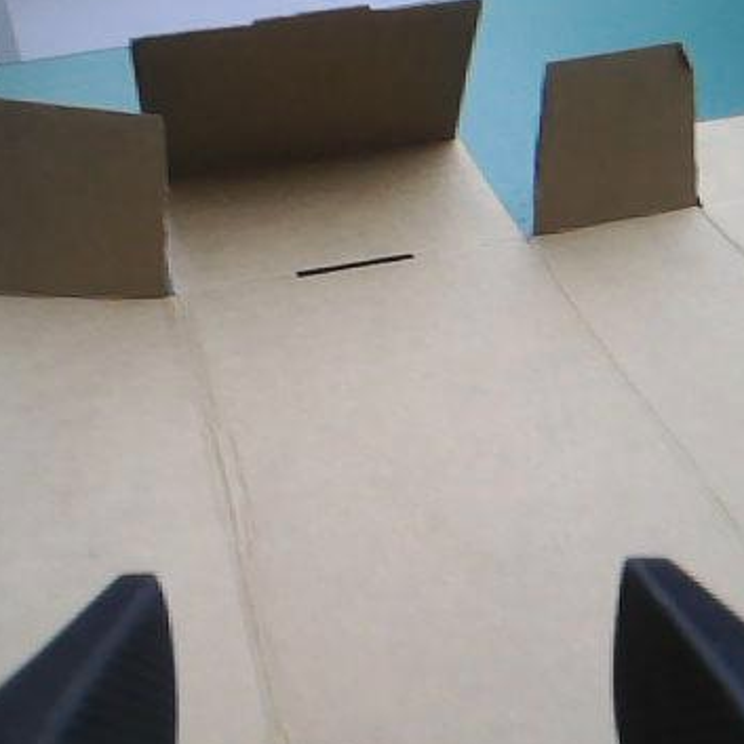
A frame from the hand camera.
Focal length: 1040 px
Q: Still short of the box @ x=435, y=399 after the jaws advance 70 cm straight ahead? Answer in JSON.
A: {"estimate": false}
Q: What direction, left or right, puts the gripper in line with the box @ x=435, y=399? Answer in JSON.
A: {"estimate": "right"}
